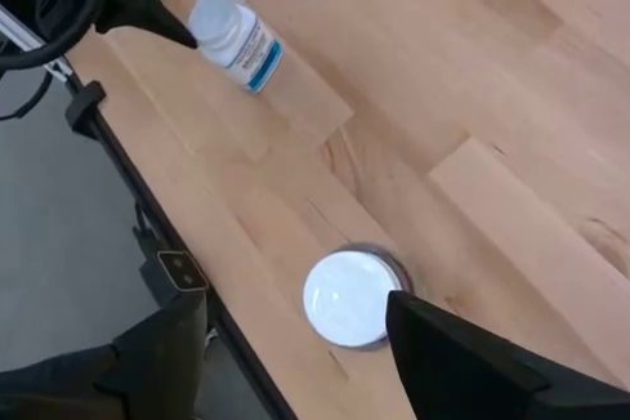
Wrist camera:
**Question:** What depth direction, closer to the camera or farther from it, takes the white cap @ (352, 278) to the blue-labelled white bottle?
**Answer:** Farther

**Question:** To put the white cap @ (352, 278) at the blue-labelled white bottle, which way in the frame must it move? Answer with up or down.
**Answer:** Up

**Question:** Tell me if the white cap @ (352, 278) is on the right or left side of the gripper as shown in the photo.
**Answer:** Right

